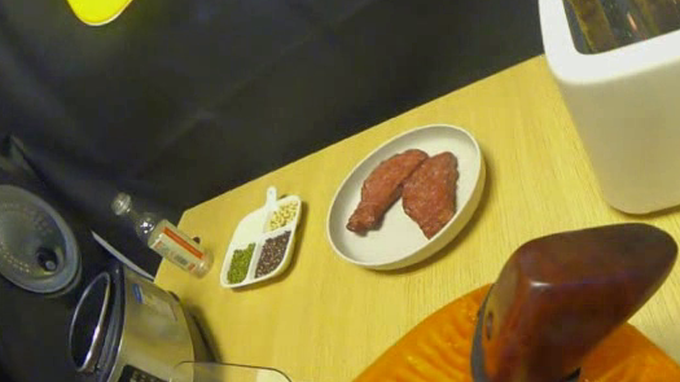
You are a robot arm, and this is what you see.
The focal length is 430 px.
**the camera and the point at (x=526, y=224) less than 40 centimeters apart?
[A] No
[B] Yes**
B

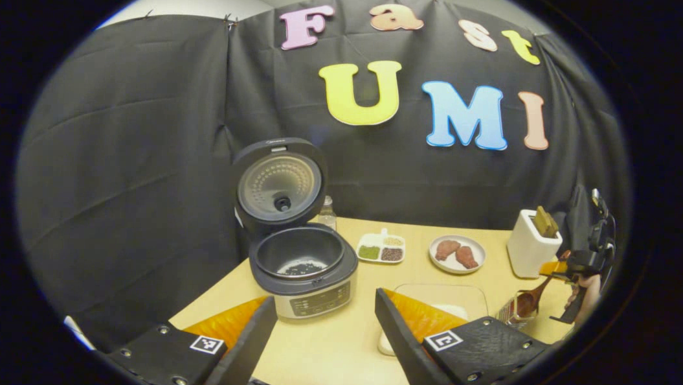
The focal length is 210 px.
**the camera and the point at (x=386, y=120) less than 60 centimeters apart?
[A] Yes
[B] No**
B

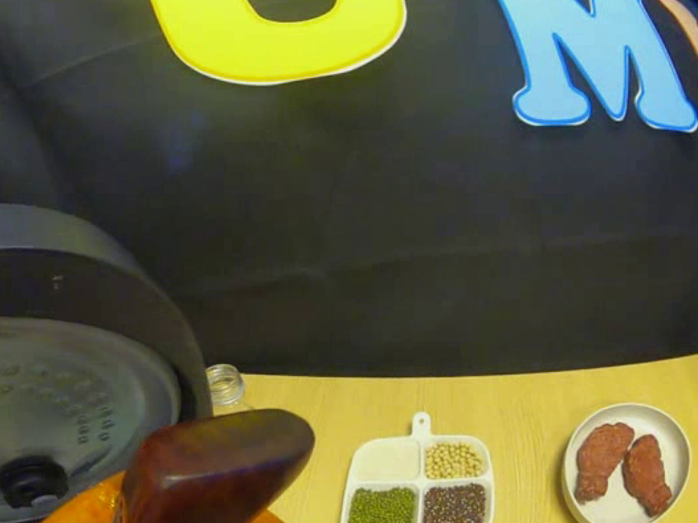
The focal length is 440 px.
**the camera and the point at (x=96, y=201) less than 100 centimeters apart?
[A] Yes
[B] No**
A

